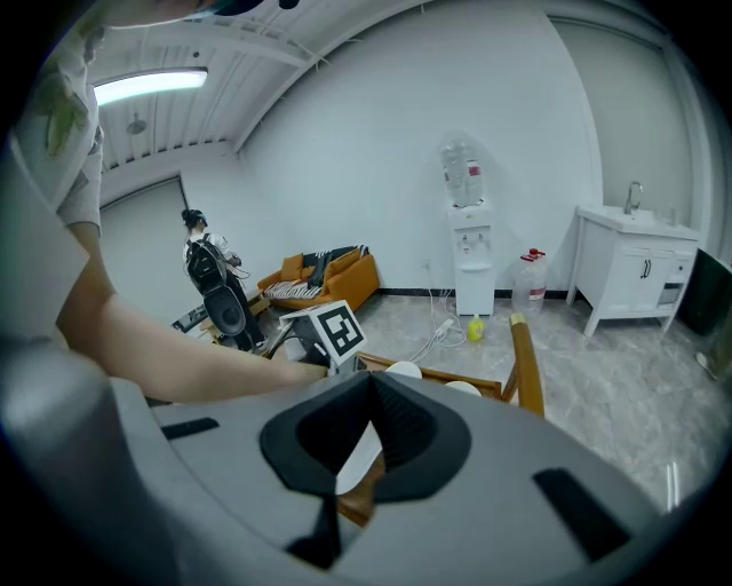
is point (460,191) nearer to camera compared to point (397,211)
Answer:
yes
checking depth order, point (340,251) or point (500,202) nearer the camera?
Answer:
point (500,202)
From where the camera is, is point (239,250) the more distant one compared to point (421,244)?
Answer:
yes
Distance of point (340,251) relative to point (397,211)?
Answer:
3 feet
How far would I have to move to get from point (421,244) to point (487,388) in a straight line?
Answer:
5 feet
